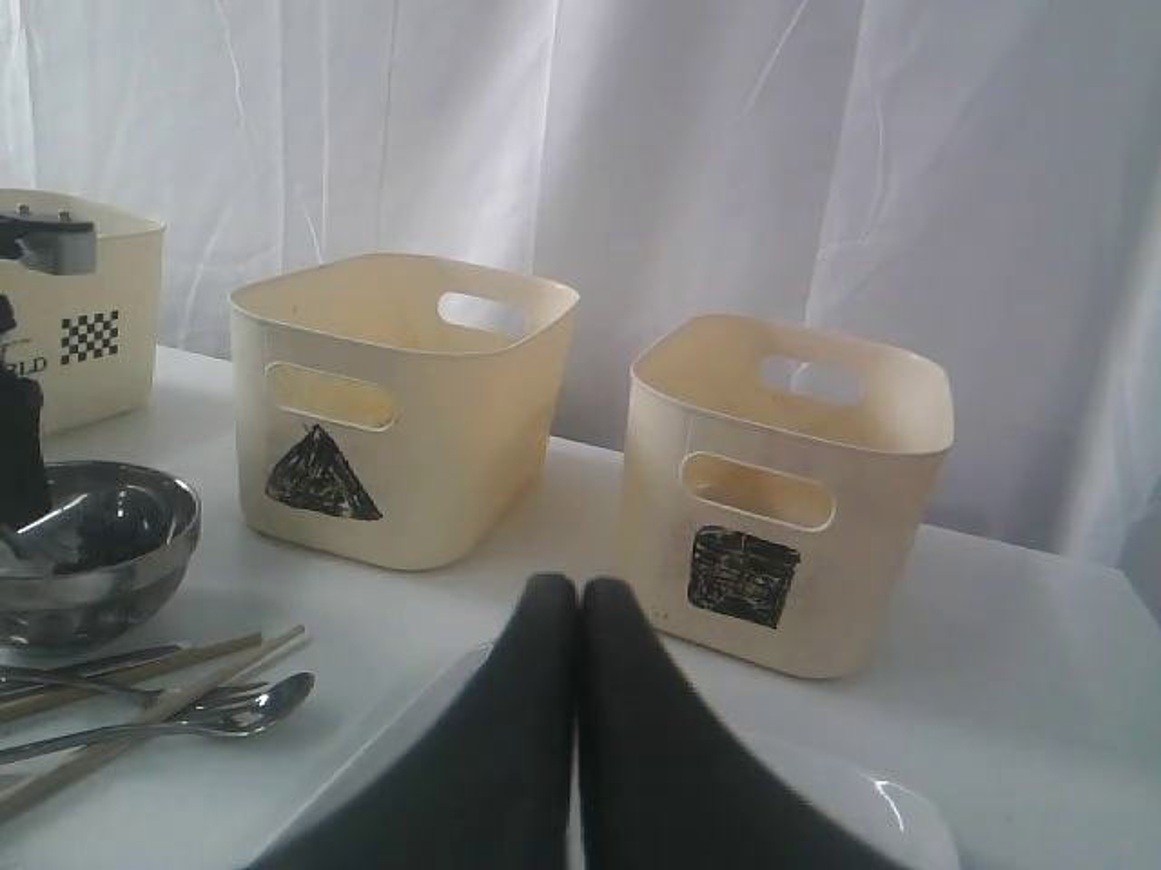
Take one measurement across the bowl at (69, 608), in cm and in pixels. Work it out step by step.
Actual size ≈ 10.1 cm
Edge pixels: (59, 653), (138, 466)
Size in the image = √((138 - 59)² + (653 - 466)²) = 203 px
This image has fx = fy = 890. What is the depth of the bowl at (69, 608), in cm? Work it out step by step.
Distance = focal length × actual size / size in the image = 890 × 10.1 / 203 = 44.3 cm
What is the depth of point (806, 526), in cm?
49.8
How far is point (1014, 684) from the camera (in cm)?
52.7
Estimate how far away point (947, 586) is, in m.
0.632
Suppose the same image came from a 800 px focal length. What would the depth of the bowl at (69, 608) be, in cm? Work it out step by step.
Distance = focal length × actual size / size in the image = 800 × 10.1 / 203 = 39.8 cm
